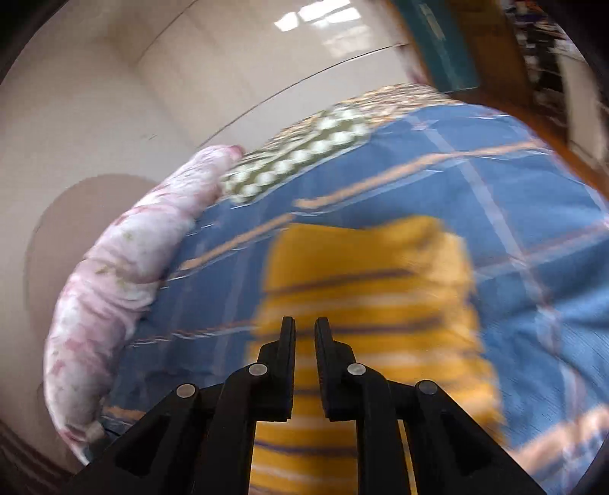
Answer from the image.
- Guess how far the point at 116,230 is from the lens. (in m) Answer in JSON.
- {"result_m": 0.527}
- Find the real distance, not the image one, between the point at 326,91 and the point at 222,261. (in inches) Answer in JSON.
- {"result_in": 69.1}
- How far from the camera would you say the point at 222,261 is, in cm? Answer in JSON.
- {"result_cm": 46.5}
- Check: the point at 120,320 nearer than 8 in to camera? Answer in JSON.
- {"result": false}
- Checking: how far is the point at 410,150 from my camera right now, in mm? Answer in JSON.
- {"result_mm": 355}
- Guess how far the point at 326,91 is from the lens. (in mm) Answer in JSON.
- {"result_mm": 1504}
